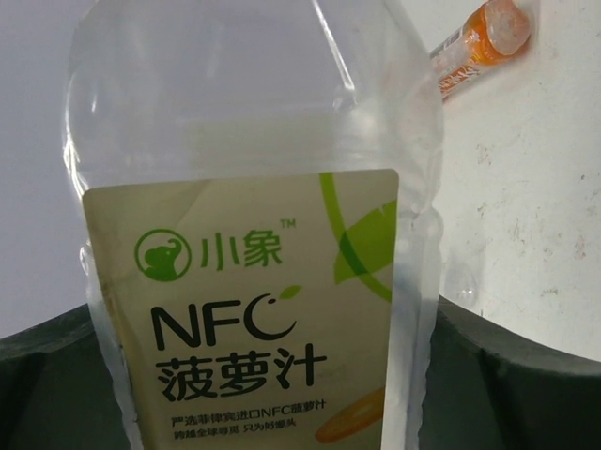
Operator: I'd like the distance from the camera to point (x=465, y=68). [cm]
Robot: 48
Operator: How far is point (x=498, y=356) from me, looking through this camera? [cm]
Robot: 7
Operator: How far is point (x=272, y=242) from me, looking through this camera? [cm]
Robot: 9
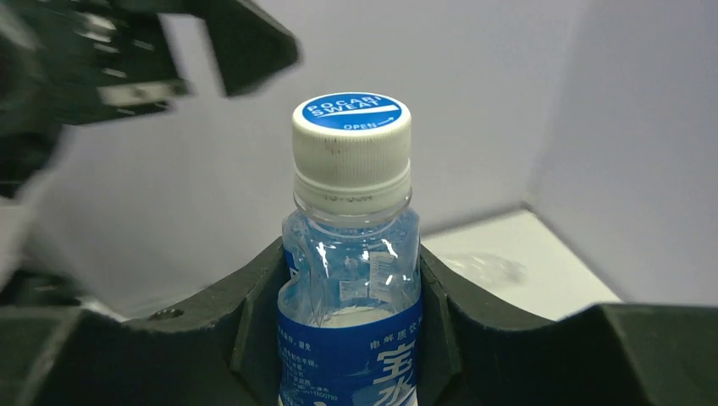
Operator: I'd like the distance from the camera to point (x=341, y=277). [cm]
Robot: 9
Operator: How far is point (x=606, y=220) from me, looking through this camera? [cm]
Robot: 74
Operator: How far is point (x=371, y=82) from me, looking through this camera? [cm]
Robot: 63
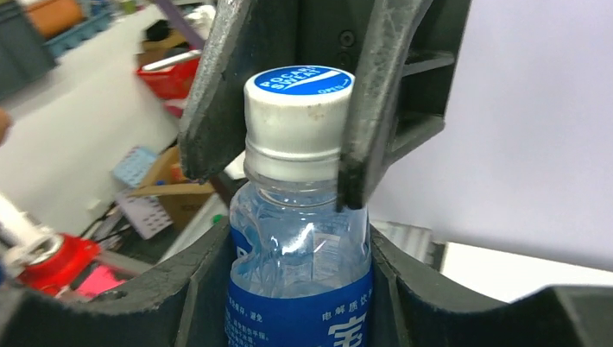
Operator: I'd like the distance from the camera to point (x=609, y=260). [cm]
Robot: 65
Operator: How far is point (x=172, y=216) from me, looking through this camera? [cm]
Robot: 151
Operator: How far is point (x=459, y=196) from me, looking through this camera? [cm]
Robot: 69
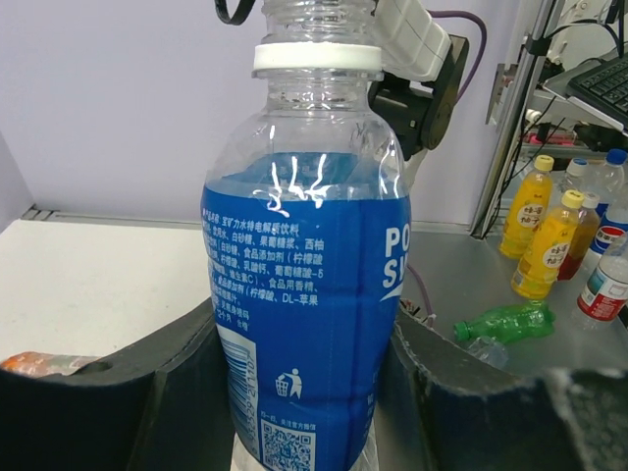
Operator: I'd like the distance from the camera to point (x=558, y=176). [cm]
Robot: 79
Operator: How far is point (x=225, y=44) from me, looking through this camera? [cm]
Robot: 77
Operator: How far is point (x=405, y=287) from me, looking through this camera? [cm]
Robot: 81
